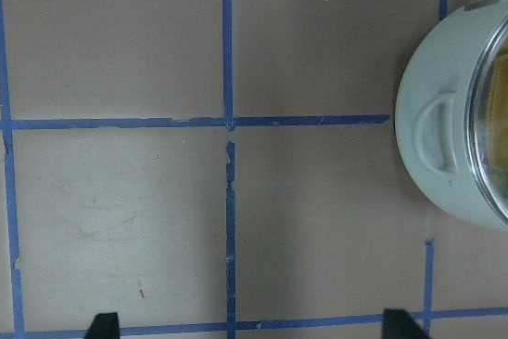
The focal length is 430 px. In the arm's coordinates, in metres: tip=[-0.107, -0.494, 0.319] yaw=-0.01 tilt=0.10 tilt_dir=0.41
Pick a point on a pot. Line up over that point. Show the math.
Pot: pixel (434, 156)
Spot straight below the gripper: (201, 198)
Gap right in the picture ≈ 0.207 m
Gap up in the picture ≈ 0.046 m
Picture right, in the arm's axes = (cos(yaw), sin(yaw)) = (cos(-0.01), sin(-0.01)) = (1.000, -0.010)
Picture up, in the arm's axes = (-sin(yaw), cos(yaw)) = (0.010, 1.000)
Move = gap right × picture right + gap up × picture up = 0.207 × (1.000, -0.010) + 0.046 × (0.010, 1.000) = (0.207, 0.044) m
New position = tip + move = (-0.107, -0.494) + (0.207, 0.044) = (0.100, -0.450) m
Distance to move = √(0.207² + 0.044²) = 0.212 m
Already lined up (within 0.02 m)? 0.212 ≥ 0.02, so no
